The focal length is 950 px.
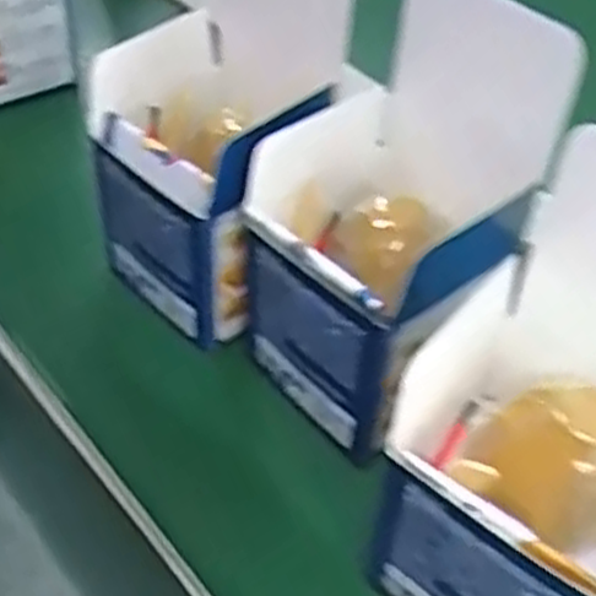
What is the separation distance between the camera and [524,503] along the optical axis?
0.348 m

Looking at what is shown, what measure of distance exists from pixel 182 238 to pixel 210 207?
0.083 feet

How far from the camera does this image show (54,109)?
63.4 cm

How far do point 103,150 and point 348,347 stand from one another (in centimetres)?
15.0

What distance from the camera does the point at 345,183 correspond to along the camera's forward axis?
1.425 feet

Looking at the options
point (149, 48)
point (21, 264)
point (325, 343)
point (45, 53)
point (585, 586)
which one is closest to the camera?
point (585, 586)

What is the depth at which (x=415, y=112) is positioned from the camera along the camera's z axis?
1.390 ft

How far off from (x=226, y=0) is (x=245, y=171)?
11.6 cm

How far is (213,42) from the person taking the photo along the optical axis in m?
0.466

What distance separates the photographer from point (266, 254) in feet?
1.305

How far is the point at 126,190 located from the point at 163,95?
0.060 metres

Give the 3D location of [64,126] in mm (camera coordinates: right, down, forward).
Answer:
(-163, -120, 651)

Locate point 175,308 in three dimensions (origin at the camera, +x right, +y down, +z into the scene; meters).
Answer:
(-0.060, 0.005, 0.466)

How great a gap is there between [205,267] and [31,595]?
0.155 meters

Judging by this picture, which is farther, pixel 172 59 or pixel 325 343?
pixel 172 59

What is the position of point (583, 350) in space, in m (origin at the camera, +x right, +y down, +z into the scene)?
(0.102, 0.018, 0.349)

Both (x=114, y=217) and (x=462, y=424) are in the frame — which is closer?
(x=462, y=424)

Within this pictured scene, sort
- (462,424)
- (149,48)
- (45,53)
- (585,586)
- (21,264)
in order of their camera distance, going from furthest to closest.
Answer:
(21,264), (45,53), (149,48), (462,424), (585,586)

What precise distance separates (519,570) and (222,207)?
18.4cm

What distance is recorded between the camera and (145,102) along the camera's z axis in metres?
0.462

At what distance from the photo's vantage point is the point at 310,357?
0.417m

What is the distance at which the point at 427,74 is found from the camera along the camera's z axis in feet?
1.339

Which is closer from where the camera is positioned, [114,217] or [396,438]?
[396,438]
